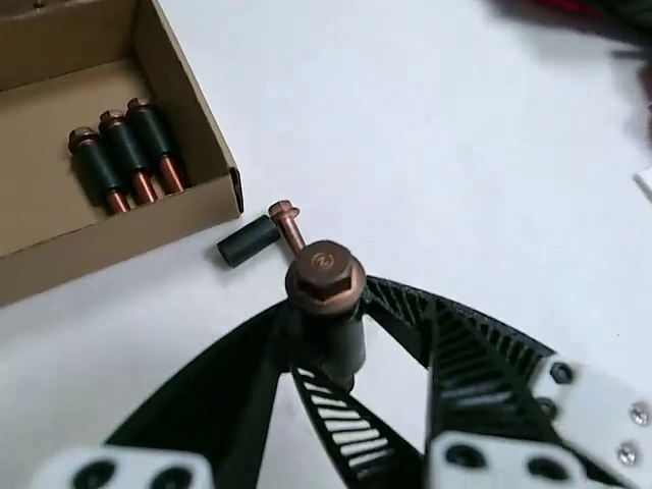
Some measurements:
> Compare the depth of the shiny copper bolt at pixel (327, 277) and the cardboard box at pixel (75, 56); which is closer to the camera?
the shiny copper bolt
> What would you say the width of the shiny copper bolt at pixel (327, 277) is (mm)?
~21 mm
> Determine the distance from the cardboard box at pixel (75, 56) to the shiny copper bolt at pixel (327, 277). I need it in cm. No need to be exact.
~31 cm
